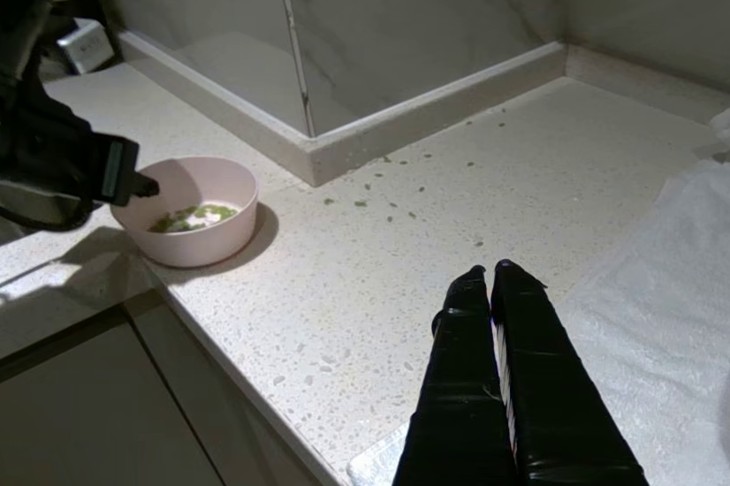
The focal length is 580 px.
gripper aperture needed for the pale pink bowl at 187,239? [centimeters]

11.8 cm

Depth of the pale pink bowl at 187,239 from the viewer? [centimeters]

46.1 cm

